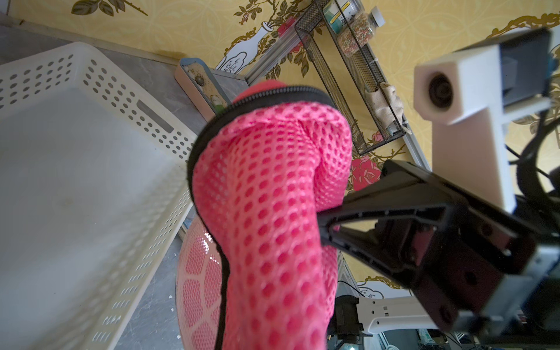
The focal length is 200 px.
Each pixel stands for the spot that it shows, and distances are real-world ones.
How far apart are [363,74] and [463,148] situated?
1.865ft

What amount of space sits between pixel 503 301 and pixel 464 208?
44 mm

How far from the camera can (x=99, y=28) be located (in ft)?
1.30

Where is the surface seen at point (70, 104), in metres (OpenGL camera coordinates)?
(-0.337, 0.097, -0.312)

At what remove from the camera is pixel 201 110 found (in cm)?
51.8

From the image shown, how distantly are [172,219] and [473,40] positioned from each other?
822 millimetres

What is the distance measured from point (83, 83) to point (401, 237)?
0.49 meters

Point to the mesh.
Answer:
[273,212]

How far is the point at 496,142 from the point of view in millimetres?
102

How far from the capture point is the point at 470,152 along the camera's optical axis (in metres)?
0.12

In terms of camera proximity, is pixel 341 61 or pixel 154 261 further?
pixel 341 61

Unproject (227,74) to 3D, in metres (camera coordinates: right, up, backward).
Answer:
(-0.198, 0.325, -0.713)

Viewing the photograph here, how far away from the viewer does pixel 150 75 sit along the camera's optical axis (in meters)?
0.46

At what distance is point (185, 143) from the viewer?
0.39 metres

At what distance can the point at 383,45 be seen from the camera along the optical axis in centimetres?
61.3

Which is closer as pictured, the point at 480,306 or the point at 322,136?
the point at 322,136

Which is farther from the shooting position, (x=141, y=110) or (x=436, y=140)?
(x=141, y=110)

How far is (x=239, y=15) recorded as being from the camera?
547mm
